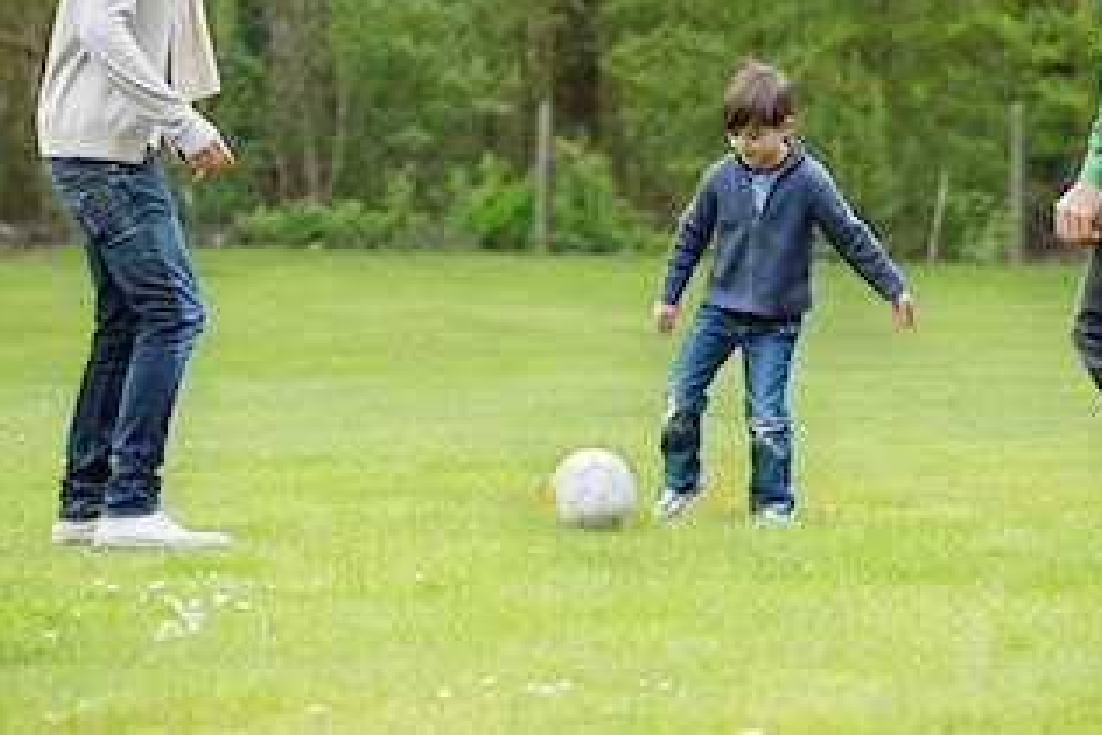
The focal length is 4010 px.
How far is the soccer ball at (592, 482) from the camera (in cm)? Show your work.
Edges: (547, 486), (636, 486)
Actual size ~ 25.2 cm
Apparent size = 636 - 547 = 89 px
Distance = focal length * actual size / apparent size = 4010 * 25.2 / 89 = 1135.4 cm
